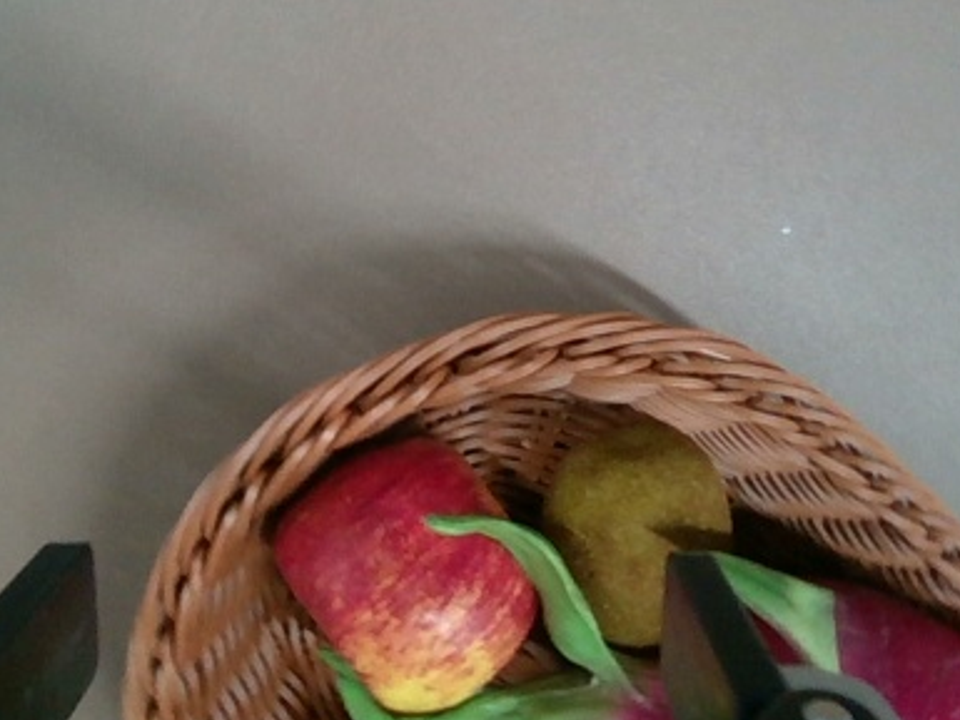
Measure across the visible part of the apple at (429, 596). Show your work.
Physical size ≈ 6.8 cm
Edges: (337, 469), (489, 679)
Size in the image = sqrt((489 - 337)^2 + (679 - 469)^2) = 259 px
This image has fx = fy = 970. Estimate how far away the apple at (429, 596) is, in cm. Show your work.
Distance = focal length * physical size / size in the image = 970 * 6.8 / 259 = 25.5 cm
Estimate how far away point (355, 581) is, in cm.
24.5
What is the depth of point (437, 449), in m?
0.272
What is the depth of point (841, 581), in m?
0.309
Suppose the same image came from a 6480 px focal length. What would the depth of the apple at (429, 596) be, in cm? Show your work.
Distance = focal length * physical size / size in the image = 6480 * 6.8 / 259 = 170.1 cm
